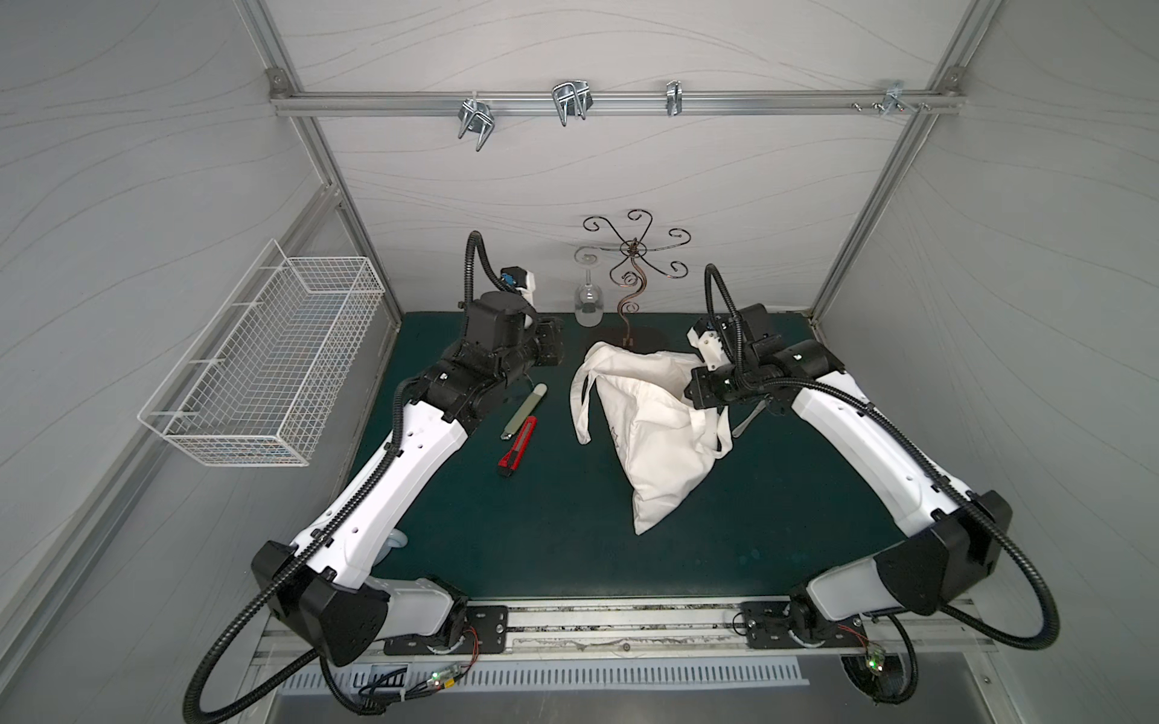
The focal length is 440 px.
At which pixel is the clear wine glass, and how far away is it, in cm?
(587, 301), 96.7 cm
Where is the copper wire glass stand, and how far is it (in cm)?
(632, 267), 95.6 cm
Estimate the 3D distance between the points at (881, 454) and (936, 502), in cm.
6.1
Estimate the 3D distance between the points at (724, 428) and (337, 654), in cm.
67.1
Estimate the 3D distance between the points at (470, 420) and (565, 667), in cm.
50.6
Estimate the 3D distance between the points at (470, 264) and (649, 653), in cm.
68.2
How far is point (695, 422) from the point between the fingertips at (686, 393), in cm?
8.7
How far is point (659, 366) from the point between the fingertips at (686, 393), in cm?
9.3
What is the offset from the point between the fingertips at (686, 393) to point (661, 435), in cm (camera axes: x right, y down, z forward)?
-3.8, 8.6, 4.5
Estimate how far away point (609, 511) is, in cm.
88.1
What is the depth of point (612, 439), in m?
0.836
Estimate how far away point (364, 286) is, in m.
0.759
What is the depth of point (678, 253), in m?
0.924
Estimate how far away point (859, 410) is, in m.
0.495
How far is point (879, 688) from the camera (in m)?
0.732
